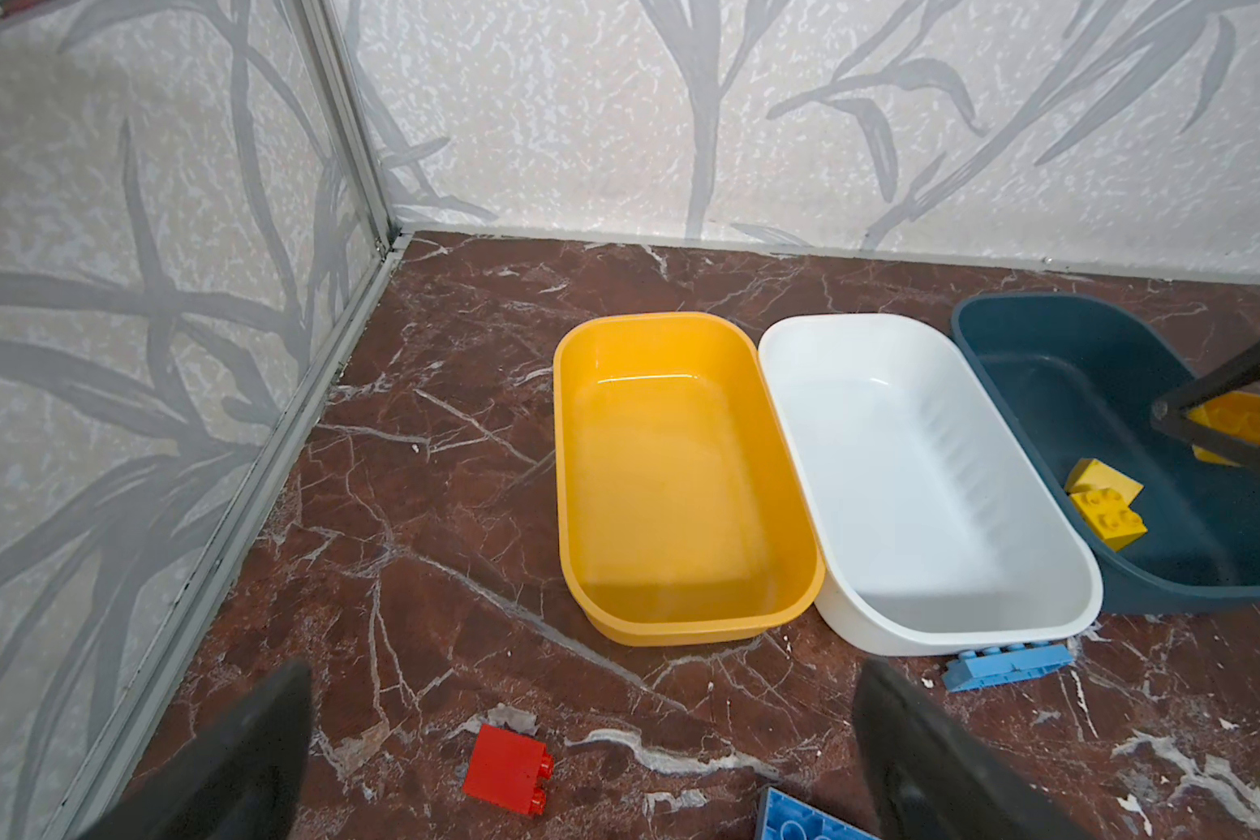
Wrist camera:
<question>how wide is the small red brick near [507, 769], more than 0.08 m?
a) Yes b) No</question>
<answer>b)</answer>
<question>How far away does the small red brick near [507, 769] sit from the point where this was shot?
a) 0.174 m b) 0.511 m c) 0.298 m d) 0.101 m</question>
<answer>c)</answer>
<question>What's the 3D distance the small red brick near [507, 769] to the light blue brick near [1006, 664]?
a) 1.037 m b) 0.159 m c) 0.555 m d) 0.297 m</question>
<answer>d)</answer>
